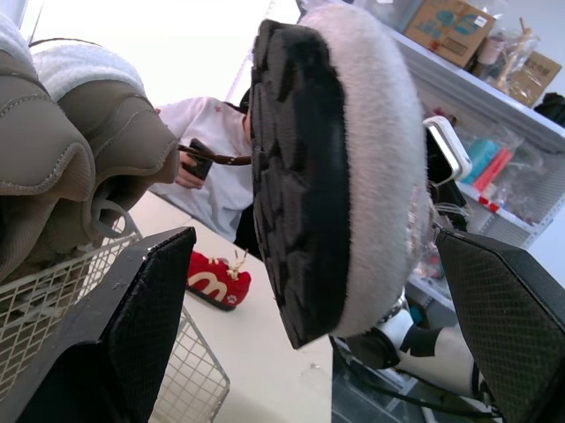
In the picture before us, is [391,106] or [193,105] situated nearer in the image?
[391,106]

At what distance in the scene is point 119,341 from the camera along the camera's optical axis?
0.06 metres

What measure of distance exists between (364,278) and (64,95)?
200mm

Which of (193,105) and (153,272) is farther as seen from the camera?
(193,105)

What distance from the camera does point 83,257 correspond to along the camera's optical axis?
227mm

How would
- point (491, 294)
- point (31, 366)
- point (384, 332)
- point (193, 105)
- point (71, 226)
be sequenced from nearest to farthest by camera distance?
point (31, 366), point (491, 294), point (71, 226), point (384, 332), point (193, 105)

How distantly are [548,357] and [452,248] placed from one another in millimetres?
35

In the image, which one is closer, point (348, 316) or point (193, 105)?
point (348, 316)

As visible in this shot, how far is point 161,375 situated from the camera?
0.08m

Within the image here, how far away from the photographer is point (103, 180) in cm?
21.1

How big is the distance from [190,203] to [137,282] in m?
0.95

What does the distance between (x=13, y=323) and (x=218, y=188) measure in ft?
2.60

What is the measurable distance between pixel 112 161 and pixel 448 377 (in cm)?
36.7

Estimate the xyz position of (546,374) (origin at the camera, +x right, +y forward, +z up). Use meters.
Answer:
(0.046, 0.060, -0.029)

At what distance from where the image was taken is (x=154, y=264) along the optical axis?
0.07m

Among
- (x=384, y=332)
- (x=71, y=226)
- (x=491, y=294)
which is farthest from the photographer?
(x=384, y=332)

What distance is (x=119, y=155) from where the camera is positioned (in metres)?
0.20

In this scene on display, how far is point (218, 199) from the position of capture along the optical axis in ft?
3.27

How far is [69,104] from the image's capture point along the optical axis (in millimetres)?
195

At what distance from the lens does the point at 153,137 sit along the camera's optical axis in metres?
0.20

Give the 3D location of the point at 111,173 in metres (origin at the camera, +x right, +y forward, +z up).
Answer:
(-0.098, 0.199, 0.021)

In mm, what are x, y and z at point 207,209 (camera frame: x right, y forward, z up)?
(-216, 995, 3)
